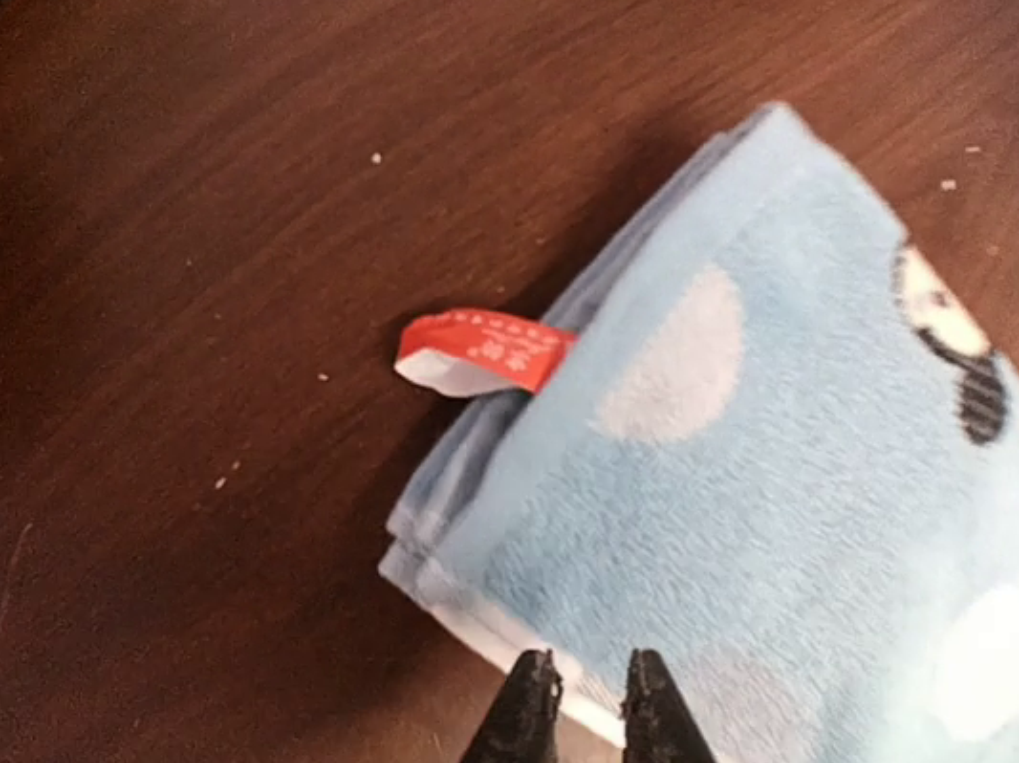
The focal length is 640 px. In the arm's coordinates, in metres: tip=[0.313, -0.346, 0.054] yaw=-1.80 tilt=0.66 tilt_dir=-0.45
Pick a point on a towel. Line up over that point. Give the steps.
Towel: at (784, 479)
Spot straight below the gripper: (564, 640)
Gap right in the image ≈ 0.048 m
Gap up in the image ≈ 0.034 m
Image right, in the arm's axes = (cos(yaw), sin(yaw)) = (cos(-1.80), sin(-1.80)) = (-0.227, -0.974)
Image up, in the arm's axes = (-sin(yaw), cos(yaw)) = (0.974, -0.227)
Move = gap right × image right + gap up × image up = 0.048 × (-0.227, -0.974) + 0.034 × (0.974, -0.227) = (0.022, -0.054) m
Target = tip + move = (0.313, -0.346) + (0.022, -0.054) = (0.335, -0.400) m
Distance to move = √(0.022² + (-0.054)²) = 0.058 m
Lined up before the move (within 0.02 m)? 0.058 ≥ 0.02, so no
